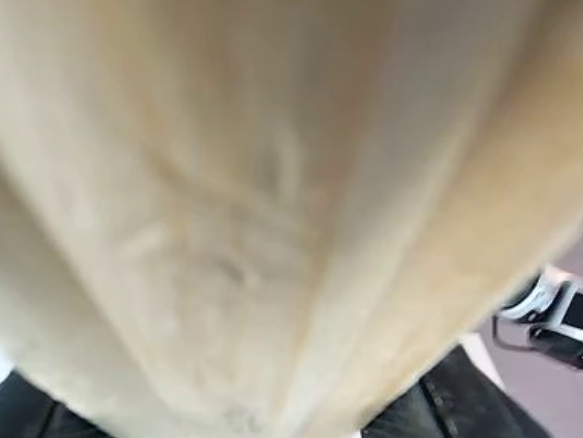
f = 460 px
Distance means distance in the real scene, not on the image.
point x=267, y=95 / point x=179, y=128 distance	0.8 centimetres
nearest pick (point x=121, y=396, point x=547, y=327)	point x=121, y=396
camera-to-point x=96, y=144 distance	4.0 centimetres
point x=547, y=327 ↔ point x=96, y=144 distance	50.0 centimetres
